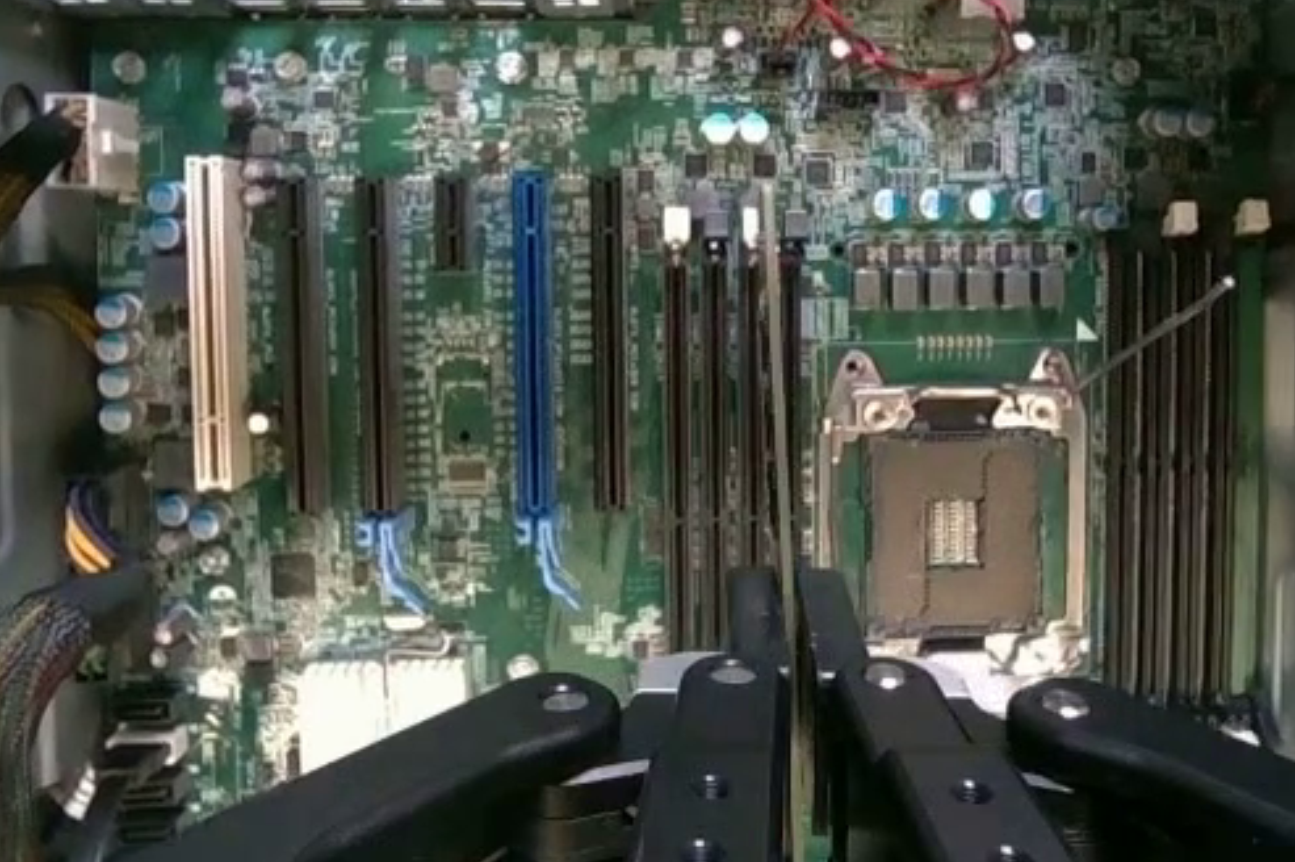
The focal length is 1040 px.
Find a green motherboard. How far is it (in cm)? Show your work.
Location: (944, 227)
Edges: (116, 423), (1117, 321)
Apparent size = √((1117 - 116)² + (423 - 321)²) = 1006 px
Real size ≈ 27.4 cm
Depth = focal length × real size / apparent size = 1040 × 27.4 / 1006 = 28.3 cm
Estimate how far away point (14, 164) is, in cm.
21.2
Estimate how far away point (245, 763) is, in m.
0.284
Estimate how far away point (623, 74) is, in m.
0.283
